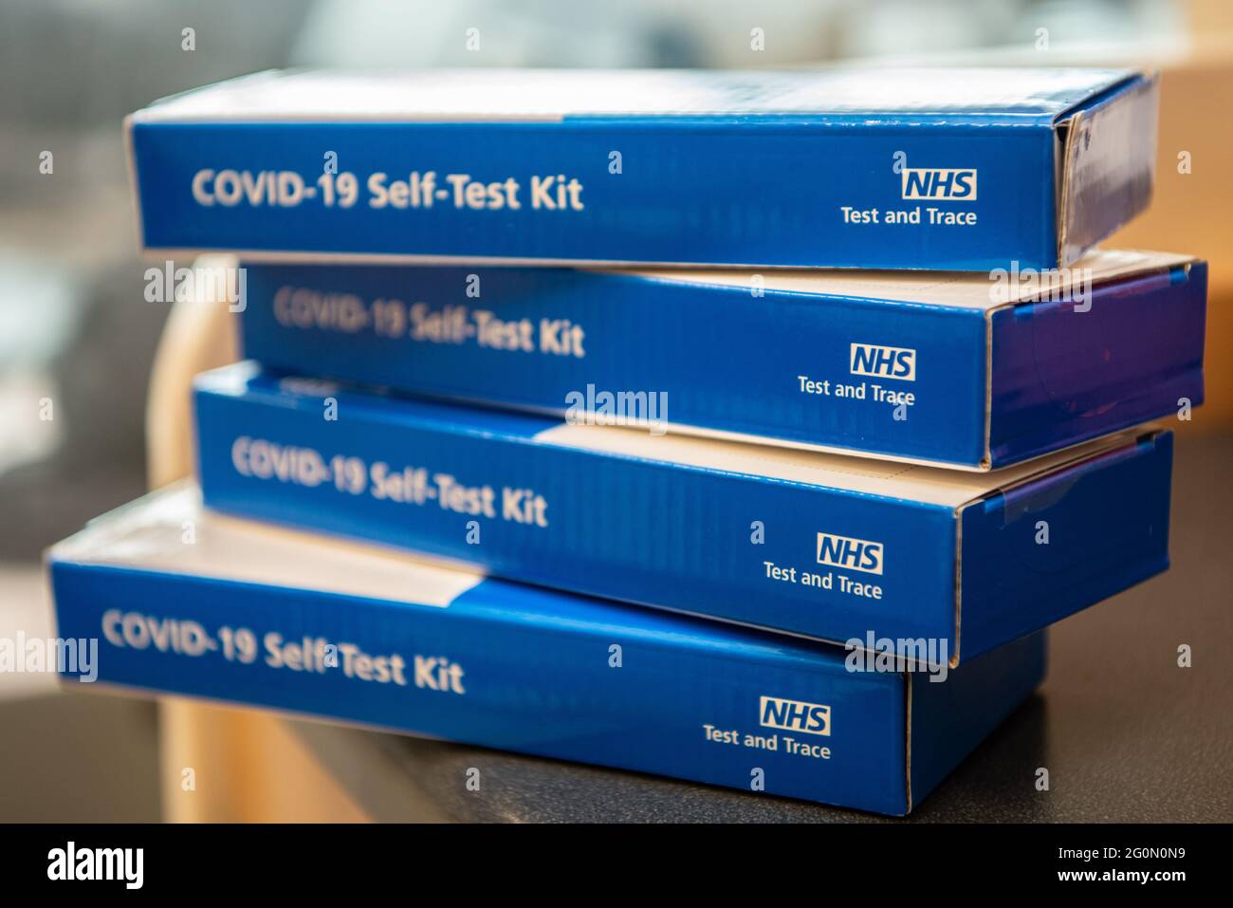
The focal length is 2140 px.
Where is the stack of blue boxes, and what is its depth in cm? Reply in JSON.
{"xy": [653, 415], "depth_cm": 44.6}
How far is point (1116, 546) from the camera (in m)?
0.438
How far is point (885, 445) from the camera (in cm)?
41.2
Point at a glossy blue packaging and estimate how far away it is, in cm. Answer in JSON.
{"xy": [653, 164], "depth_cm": 43.6}
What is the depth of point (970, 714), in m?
0.439
